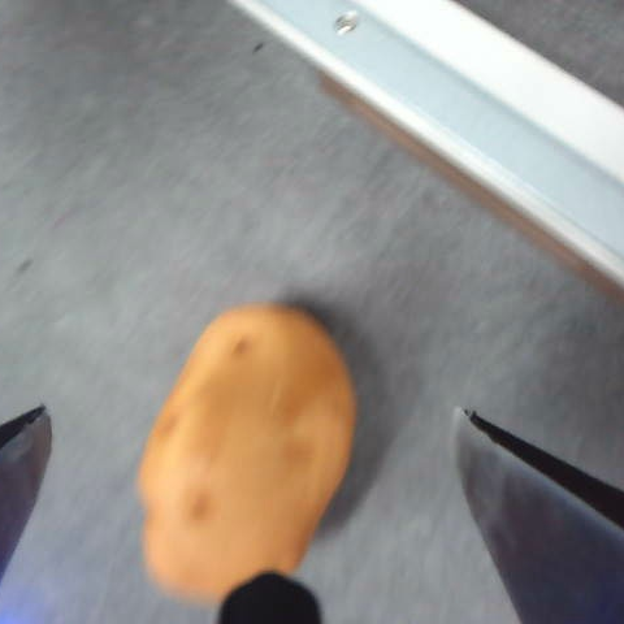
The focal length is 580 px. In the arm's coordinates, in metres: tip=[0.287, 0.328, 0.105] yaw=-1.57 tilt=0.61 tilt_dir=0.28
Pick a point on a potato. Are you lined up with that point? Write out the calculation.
Potato: at (248, 443)
Spot straight below the gripper: (283, 426)
Error right in the image ≈ -0.010 m
Error up in the image ≈ -0.005 m
Image right, in the arm's axes = (cos(yaw), sin(yaw)) = (cos(-1.57), sin(-1.57)) = (0.001, -1.000)
Image up, in the arm's axes = (-sin(yaw), cos(yaw)) = (1.000, 0.001)
Move = error right × image right + error up × image up = -0.010 × (0.001, -1.000) + (-0.005) × (1.000, 0.001) = (-0.005, 0.010) m
Goal = tip + move = (0.287, 0.328) + (-0.005, 0.010) = (0.282, 0.338) m
Length of the move = √((-0.005)² + 0.010²) = 0.011 m
Lined up (within 0.02 m)? 0.011 < 0.02, so yes
